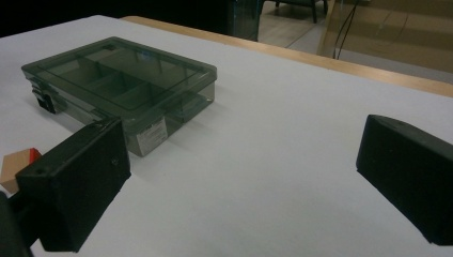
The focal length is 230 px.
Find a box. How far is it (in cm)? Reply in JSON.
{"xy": [116, 80], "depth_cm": 27.6}
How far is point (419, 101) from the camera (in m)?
0.31
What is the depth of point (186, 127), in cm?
26.5
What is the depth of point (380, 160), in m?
0.08
